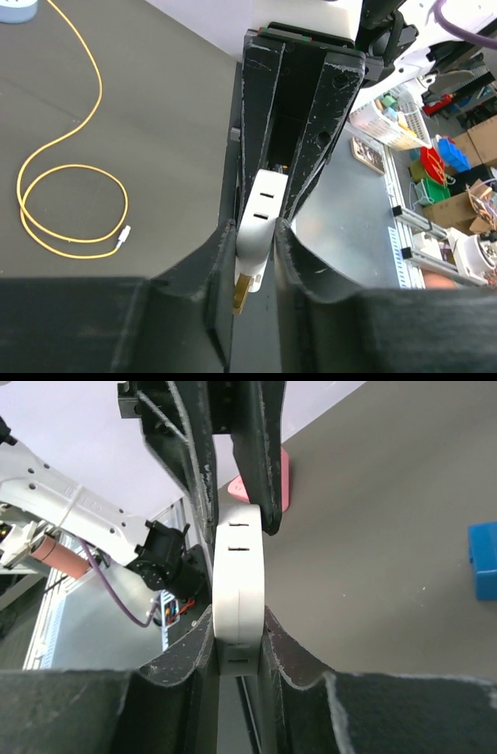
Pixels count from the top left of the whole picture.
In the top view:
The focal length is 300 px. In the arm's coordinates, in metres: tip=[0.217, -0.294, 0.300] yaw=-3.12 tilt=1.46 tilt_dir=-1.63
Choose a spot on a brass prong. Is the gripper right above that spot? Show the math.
Brass prong: at (242, 294)
Going straight down, the gripper lands at: (254, 226)
Error right in the picture ≈ 0.004 m
Error up in the picture ≈ -0.029 m
Picture right, in the arm's axes = (cos(yaw), sin(yaw)) = (cos(-3.12), sin(-3.12)) = (-1.000, -0.022)
Picture up, in the arm's axes = (-sin(yaw), cos(yaw)) = (0.022, -1.000)
Move = error right × picture right + error up × picture up = 0.004 × (-1.000, -0.022) + (-0.029) × (0.022, -1.000) = (-0.005, 0.029) m
Goal = tip + move = (0.217, -0.294) + (-0.005, 0.029) = (0.212, -0.265) m
Length of the move = √((-0.005)² + 0.029²) = 0.029 m
Lined up (within 0.02 m)? 0.029 ≥ 0.02, so no
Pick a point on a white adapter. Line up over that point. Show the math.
White adapter: at (260, 203)
Going straight down, the gripper lands at: (254, 226)
Error right in the picture ≈ -0.001 m
Error up in the picture ≈ 0.009 m
Picture right, in the arm's axes = (cos(yaw), sin(yaw)) = (cos(-3.12), sin(-3.12)) = (-1.000, -0.022)
Picture up, in the arm's axes = (-sin(yaw), cos(yaw)) = (0.022, -1.000)
Move = error right × picture right + error up × picture up = -0.001 × (-1.000, -0.022) + 0.009 × (0.022, -1.000) = (0.001, -0.009) m
Goal = tip + move = (0.217, -0.294) + (0.001, -0.009) = (0.218, -0.303) m
Length of the move = √(0.001² + (-0.009)²) = 0.009 m
Lined up already (within 0.02 m)? 0.009 < 0.02, so yes
